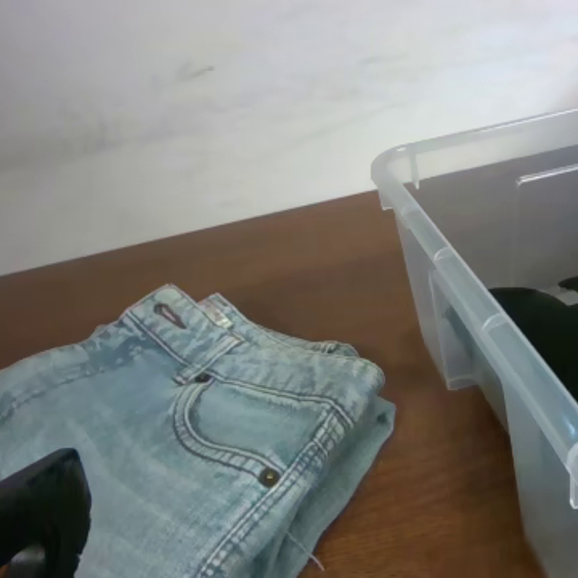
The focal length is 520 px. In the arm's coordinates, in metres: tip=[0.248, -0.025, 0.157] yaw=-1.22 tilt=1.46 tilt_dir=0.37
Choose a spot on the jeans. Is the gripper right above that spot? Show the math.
Jeans: at (241, 439)
Spot straight below the gripper: below the image
Error right in the image ≈ -0.076 m
Error up in the image ≈ 0.128 m
Image right, in the arm's axes = (cos(yaw), sin(yaw)) = (cos(-1.22), sin(-1.22)) = (0.344, -0.939)
Image up, in the arm's axes = (-sin(yaw), cos(yaw)) = (0.939, 0.344)
Move = error right * image right + error up * image up = -0.076 * (0.344, -0.939) + 0.128 * (0.939, 0.344) = (0.094, 0.115) m
New position = tip + move = (0.248, -0.025) + (0.094, 0.115) = (0.342, 0.090) m
Distance to move = sqrt(0.094^2 + 0.115^2) = 0.149 m
Lined up (within 0.02 m)? 0.149 >= 0.02, so no
